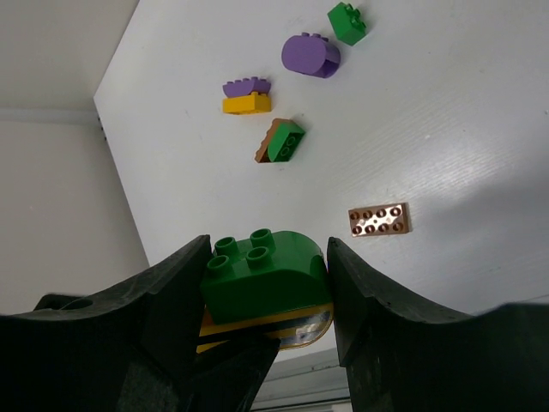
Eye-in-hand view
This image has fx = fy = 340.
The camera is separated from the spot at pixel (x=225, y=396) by 13.2 cm.
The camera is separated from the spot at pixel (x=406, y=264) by 35.8 cm.
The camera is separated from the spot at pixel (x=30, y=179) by 71.7 cm.
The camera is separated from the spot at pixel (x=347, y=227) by 39.9 cm.
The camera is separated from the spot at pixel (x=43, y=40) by 64.2 cm.
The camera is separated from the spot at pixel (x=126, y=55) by 70.4 cm.
